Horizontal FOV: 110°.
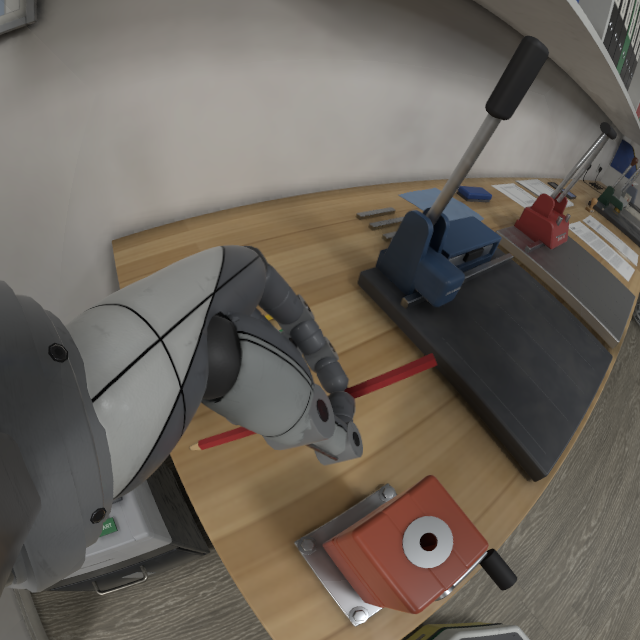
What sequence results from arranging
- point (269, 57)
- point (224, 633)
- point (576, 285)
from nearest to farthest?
point (269, 57)
point (576, 285)
point (224, 633)

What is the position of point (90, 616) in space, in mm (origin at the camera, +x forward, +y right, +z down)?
(581, -752, 971)

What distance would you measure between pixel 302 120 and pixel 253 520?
0.627m

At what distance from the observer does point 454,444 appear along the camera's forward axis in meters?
0.337

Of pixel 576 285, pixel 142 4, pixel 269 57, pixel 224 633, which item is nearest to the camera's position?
pixel 142 4

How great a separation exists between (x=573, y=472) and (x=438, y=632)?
1.063 m

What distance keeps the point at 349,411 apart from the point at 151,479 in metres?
0.671

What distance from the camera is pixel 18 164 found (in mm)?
305

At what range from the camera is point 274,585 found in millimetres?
220

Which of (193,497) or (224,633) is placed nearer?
(193,497)

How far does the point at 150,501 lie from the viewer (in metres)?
0.503

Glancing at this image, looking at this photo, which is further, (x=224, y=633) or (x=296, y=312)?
(x=224, y=633)

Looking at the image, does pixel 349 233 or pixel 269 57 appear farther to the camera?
pixel 349 233

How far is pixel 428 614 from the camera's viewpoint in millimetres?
208

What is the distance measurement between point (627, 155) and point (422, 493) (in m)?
3.551

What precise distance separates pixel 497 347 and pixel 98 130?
65.5cm

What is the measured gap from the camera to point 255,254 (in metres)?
0.130

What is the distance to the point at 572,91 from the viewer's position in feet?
3.038

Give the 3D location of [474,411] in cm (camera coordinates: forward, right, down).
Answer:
(37.0, 19.1, 11.3)

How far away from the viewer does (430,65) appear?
575 mm

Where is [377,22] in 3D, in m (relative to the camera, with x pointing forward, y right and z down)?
(0.446, 0.109, -0.566)

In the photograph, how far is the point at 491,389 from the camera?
1.176 ft

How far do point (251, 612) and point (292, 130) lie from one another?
129.2 cm
